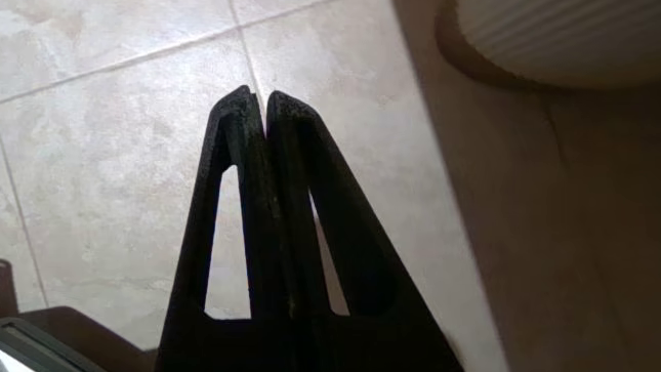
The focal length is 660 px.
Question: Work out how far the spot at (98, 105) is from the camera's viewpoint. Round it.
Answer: About 72 cm.

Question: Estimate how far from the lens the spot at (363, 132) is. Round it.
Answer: About 75 cm.

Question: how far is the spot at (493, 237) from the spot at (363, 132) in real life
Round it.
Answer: About 19 cm.

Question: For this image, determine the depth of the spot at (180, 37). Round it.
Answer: About 73 cm.

